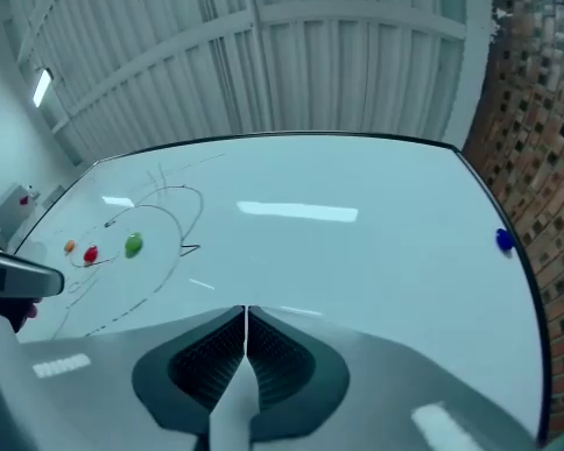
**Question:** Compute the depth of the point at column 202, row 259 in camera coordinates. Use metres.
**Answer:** 0.165 m

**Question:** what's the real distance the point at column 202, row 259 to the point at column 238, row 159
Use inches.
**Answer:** 7.8 in

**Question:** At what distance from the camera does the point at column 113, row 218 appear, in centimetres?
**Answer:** 22.5 cm

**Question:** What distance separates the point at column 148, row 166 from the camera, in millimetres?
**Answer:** 341 mm

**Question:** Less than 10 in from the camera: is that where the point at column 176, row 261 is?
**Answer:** yes

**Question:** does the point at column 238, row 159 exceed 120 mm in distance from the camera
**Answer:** yes

